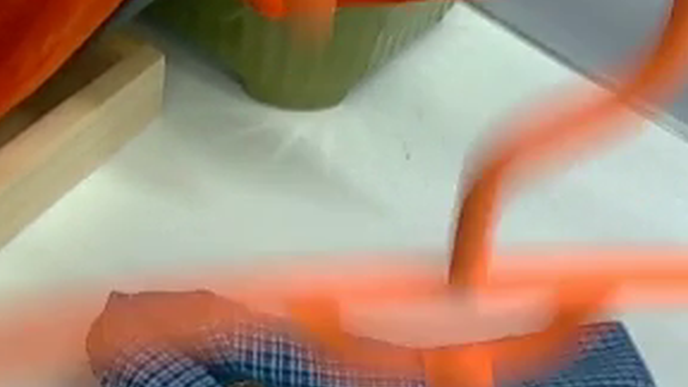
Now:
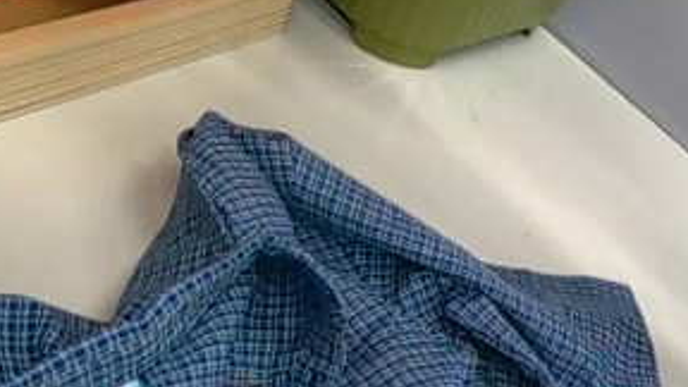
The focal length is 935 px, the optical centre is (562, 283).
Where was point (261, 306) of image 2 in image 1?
out of view
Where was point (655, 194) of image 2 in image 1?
[621, 186]
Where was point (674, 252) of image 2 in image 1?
[655, 253]
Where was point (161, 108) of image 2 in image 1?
[52, 272]
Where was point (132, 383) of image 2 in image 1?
out of view
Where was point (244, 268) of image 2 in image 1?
out of view
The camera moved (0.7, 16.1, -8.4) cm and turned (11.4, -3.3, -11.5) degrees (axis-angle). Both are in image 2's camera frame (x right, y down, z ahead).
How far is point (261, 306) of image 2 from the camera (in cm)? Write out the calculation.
Match in image 1: out of view, so can't triangulate
Depth by eye ≈ 49.1 cm
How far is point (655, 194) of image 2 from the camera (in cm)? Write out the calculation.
Match in image 1: (621, 186)
Lens distortion: small
With the camera's turn undone = (621, 186) rotated by (-11.4, 3.3, 11.5) degrees = (675, 391)
Parallax in y = 391 - 194 = 197 px
Pixels from centre = 391 - 283 = 108 px
Depth = (focal length × move down - pixels from centre × move ahead) / parallax = (935 × 16.1 - 108 × (-8.4)) / 197 = (15053.5 - (-907.2)) / 197 = 15960.7 / 197 = 81.0 cm
